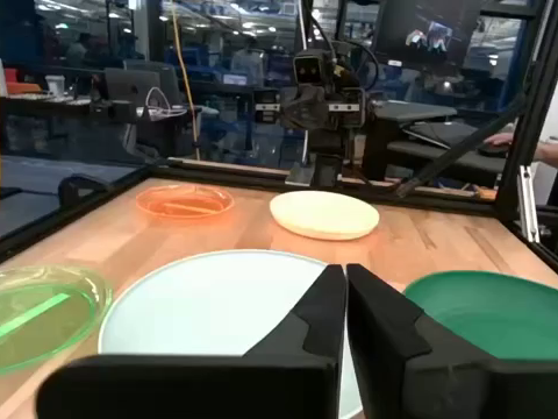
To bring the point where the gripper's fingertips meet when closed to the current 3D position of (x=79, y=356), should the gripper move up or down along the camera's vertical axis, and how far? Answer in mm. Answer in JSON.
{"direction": "down", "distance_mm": 103}

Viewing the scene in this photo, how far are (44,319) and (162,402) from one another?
0.397 meters

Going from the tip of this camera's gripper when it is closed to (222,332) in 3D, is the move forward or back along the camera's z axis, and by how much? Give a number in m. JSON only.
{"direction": "forward", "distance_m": 0.242}

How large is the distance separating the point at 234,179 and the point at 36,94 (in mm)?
1971

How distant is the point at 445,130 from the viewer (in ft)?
3.807

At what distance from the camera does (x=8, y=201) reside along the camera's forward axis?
2809 mm

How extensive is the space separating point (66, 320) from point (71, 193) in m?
0.346

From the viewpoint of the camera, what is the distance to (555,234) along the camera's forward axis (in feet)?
2.341

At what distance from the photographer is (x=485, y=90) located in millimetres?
3335

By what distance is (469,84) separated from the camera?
10.954ft

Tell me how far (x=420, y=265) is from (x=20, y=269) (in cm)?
49.4

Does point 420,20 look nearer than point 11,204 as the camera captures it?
Yes

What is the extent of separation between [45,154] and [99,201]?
11.836ft

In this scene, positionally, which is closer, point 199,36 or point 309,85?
point 309,85

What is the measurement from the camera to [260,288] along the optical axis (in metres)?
0.419

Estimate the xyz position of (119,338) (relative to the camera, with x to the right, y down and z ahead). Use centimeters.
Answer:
(-13.3, 10.7, 32.2)

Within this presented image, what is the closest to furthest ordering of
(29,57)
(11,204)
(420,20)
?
(420,20) → (11,204) → (29,57)

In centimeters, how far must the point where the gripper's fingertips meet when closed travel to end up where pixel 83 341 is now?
31.7

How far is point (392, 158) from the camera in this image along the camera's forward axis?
3.515ft

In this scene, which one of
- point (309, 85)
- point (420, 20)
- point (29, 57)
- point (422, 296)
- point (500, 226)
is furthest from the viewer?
point (29, 57)

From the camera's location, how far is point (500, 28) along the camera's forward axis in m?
3.165

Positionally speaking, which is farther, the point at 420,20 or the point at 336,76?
the point at 420,20

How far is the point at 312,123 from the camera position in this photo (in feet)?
1.866

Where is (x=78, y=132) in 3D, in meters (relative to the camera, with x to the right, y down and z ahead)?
(-1.829, -0.708, 3.577)

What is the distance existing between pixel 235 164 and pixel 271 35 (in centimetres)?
281.6

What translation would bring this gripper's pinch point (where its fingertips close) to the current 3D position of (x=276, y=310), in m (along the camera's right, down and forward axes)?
(-0.021, 0.083, 0.279)

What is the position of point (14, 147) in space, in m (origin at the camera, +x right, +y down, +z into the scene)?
(-2.464, -0.581, 3.685)
